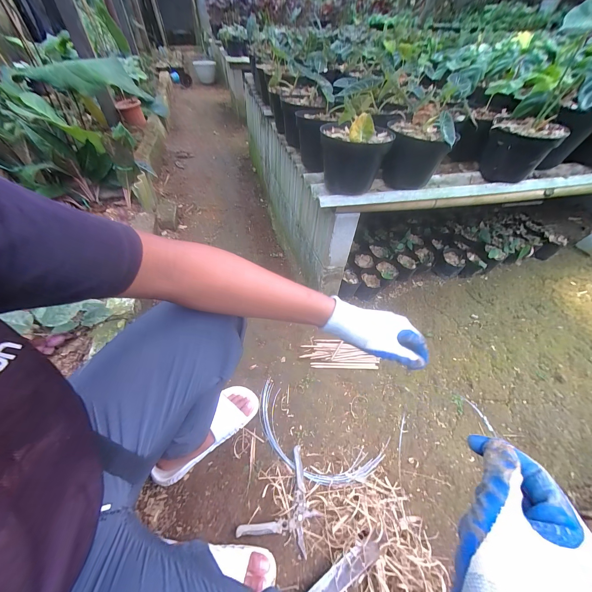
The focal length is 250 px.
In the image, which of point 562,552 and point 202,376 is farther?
point 202,376

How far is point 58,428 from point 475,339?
1081 mm

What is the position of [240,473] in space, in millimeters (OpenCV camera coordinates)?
(-139, 444, 628)

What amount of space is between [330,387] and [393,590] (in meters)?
0.416

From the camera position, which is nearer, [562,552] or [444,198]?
[562,552]

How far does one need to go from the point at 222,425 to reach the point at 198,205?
1154mm

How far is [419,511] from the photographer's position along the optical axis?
22.95 inches

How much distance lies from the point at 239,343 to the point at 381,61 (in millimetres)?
1244

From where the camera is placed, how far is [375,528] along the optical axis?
52.9cm

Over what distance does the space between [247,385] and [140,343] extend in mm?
427

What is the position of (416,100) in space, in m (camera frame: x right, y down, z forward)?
(0.407, -0.664, 0.851)

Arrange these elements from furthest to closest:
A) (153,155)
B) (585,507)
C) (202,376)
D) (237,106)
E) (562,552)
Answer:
(237,106)
(153,155)
(585,507)
(202,376)
(562,552)

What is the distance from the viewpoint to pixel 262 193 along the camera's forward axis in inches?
56.26

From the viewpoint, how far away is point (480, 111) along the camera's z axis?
0.743 meters

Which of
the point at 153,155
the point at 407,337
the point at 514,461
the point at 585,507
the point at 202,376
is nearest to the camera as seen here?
the point at 514,461

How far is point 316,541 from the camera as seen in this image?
0.549 m

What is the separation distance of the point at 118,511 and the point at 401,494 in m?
0.592

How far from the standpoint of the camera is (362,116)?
512 mm

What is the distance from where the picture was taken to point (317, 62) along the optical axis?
1.026 m

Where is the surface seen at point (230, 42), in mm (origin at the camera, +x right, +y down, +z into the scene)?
(-497, -1936, 1919)

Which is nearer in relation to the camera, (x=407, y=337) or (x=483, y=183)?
(x=407, y=337)

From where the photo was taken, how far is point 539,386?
776 millimetres

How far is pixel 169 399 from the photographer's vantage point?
387mm
